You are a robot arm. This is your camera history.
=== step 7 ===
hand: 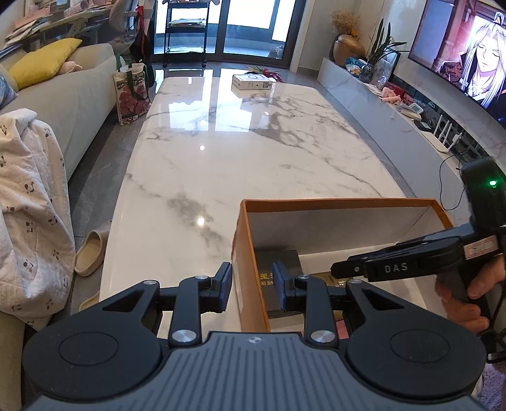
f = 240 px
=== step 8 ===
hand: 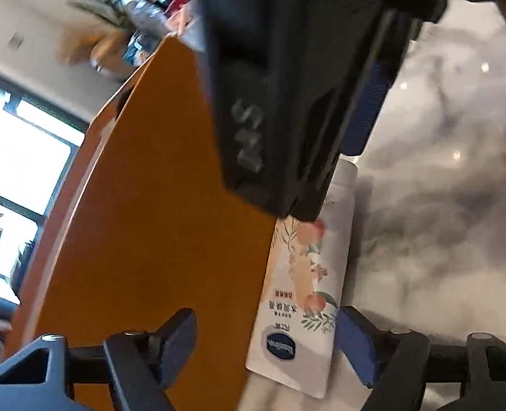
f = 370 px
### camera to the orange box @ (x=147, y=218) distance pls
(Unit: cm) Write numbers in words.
eighteen centimetres

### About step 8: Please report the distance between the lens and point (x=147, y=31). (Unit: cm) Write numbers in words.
one hundred ninety-seven centimetres

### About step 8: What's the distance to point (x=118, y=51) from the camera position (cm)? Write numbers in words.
two hundred eighteen centimetres

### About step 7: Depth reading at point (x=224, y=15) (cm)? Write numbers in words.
one hundred eighty-nine centimetres

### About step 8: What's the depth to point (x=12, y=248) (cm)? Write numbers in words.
two hundred thirty-six centimetres

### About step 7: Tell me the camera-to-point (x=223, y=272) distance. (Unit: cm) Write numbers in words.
twelve centimetres

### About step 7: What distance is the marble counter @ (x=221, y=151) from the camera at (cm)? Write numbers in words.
forty-five centimetres

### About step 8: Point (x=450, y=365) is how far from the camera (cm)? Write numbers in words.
eight centimetres

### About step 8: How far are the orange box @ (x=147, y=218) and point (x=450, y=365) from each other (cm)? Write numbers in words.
fifteen centimetres

